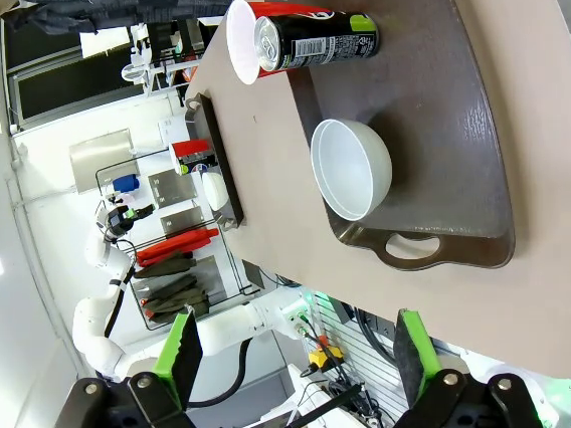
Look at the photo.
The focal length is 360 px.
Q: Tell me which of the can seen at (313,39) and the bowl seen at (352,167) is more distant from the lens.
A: the bowl
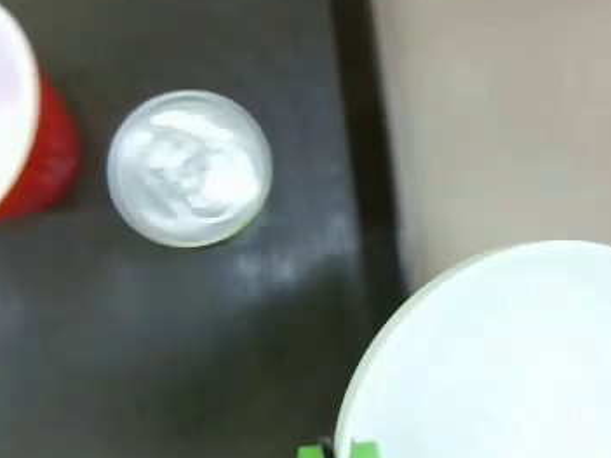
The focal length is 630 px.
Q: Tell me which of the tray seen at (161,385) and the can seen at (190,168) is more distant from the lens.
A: the tray
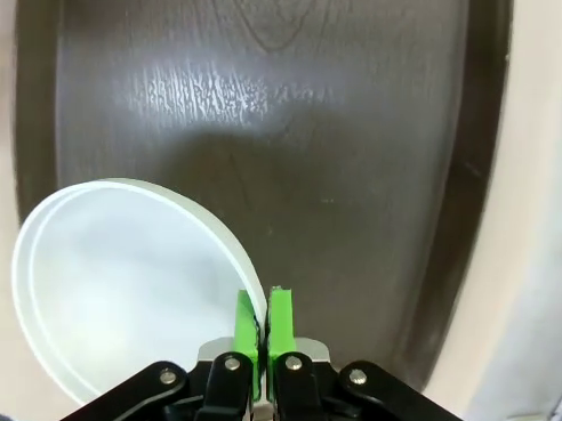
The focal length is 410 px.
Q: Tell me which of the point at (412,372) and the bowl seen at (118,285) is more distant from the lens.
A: the point at (412,372)
